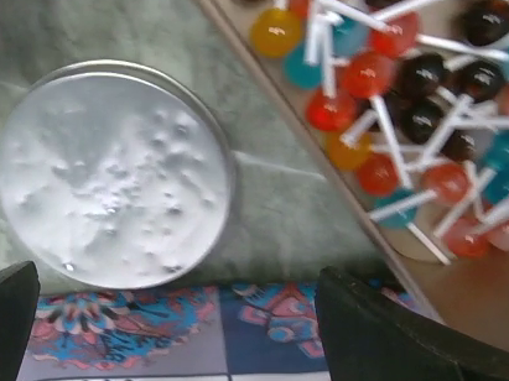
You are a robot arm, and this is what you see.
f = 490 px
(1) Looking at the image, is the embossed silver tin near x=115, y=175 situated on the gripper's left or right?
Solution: left
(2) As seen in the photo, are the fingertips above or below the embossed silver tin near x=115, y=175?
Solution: below
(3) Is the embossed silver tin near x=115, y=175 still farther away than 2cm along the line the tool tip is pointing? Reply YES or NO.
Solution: YES
